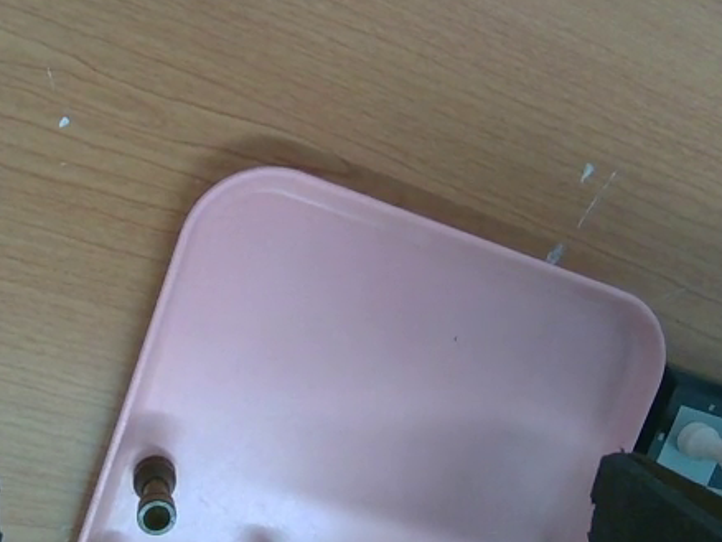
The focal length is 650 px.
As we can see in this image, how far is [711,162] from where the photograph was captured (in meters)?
0.306

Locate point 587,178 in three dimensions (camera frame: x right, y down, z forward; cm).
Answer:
(9.6, -4.0, 28.7)

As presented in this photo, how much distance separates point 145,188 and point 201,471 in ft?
0.374

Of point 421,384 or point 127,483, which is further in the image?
point 421,384

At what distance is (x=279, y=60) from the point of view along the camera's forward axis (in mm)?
236

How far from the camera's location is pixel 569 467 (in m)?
0.310

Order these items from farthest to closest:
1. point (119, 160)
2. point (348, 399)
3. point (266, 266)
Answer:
point (348, 399) > point (266, 266) > point (119, 160)

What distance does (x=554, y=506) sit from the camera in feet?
1.021

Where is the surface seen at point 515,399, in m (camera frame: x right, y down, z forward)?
(0.067, 0.057, 0.294)

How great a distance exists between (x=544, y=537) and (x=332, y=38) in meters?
0.244

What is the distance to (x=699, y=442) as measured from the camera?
30.5 centimetres

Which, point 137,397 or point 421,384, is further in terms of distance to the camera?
point 421,384

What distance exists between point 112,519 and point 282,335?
0.323 feet

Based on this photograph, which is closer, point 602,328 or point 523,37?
point 523,37

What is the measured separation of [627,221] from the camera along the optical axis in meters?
0.297

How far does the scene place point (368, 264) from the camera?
10.16 inches

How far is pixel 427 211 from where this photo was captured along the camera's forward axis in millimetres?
267

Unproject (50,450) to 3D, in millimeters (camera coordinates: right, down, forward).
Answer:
(-118, 69, 234)

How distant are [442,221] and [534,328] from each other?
0.065m

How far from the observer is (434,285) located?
0.270 m

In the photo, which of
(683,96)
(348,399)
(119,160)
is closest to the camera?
(119,160)

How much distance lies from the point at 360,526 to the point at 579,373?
119mm

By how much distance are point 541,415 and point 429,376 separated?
0.060 metres
